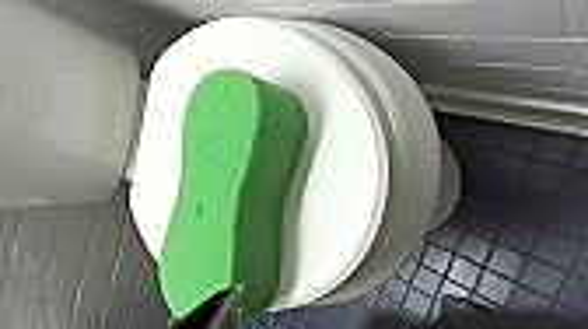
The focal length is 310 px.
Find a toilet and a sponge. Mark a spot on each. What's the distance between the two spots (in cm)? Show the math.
Toilet: at (376, 190), depth ≈ 23.4 cm
Sponge: at (243, 134), depth ≈ 25.5 cm
Gap across the image ≈ 11.4 cm
Depth gap = 25.5 - 23.4 = 2.1 cm
Straight-line distance = sqrt(gap across the image^2 + depth gap^2) = sqrt(11.4^2 + 2.1^2) = 11.6 cm
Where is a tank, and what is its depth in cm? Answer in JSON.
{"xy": [68, 71], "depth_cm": 53.7}
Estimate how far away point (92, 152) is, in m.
0.589
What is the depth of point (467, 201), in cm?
58.4
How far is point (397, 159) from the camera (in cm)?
25.1
